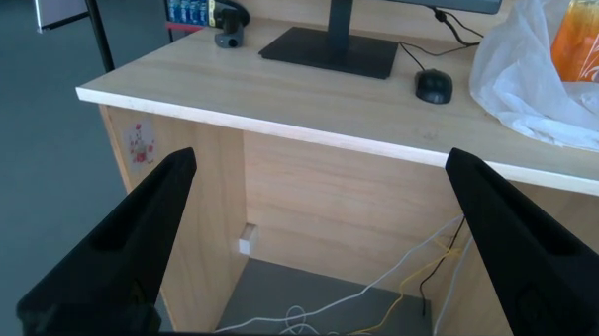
In camera coordinates, the bag @ (x=538, y=76) has a depth of 413 mm.
distance from point (x=348, y=202) to the bag @ (x=538, y=76) is roughly 650 mm
As for point (x=371, y=115) and point (x=229, y=214), the farther away is point (x=229, y=214).
Given point (x=10, y=82) and point (x=552, y=278), the farther one from the lens is point (x=10, y=82).
The camera sees point (x=218, y=52) at a depth of 570 mm.
